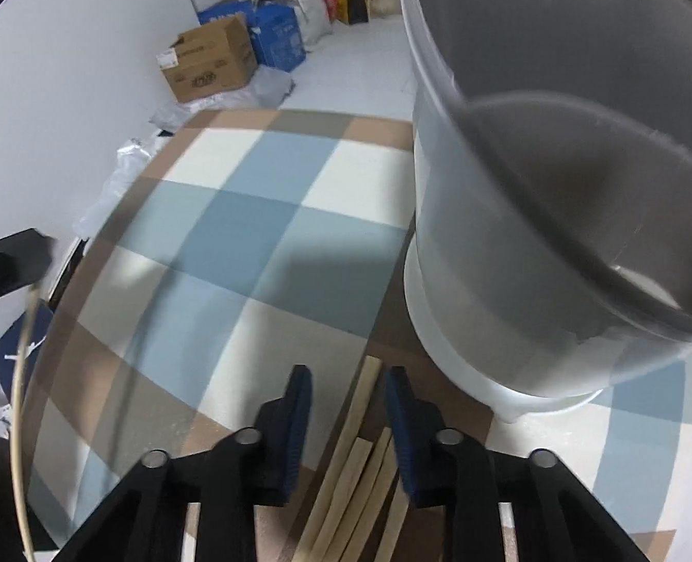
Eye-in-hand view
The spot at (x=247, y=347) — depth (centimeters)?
14.0 cm
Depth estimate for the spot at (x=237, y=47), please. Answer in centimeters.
71.1 cm
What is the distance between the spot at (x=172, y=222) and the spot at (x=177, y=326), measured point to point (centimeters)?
7.5 cm
